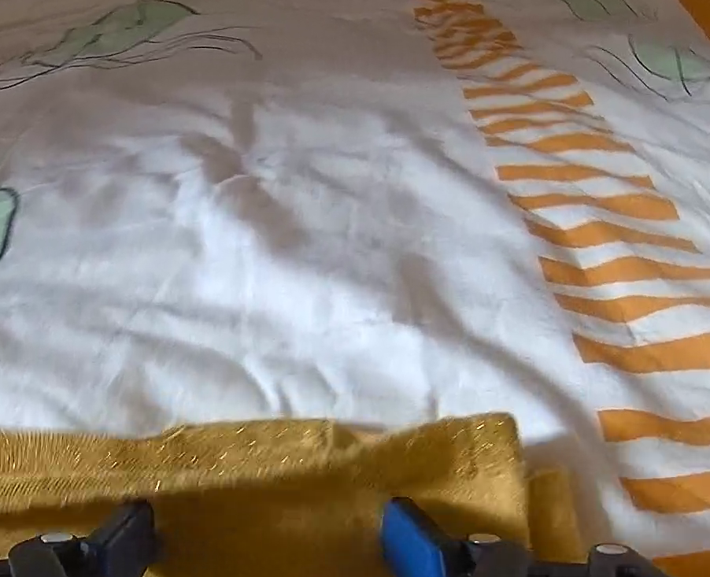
the white duvet near (262, 214) compared to the spot at (194, 164), nearer: The white duvet near (262, 214).
d(the spot at (671, 211), the spot at (194, 164)): 263 millimetres.
depth of the spot at (615, 310): 232 millimetres.
farther from viewpoint the spot at (380, 75) vs the spot at (1, 441): The spot at (380, 75).
lens-to-spot at (671, 211) distance: 286 millimetres.
camera range to the spot at (182, 346): 207 millimetres.
the spot at (227, 20) z-depth: 609 millimetres.
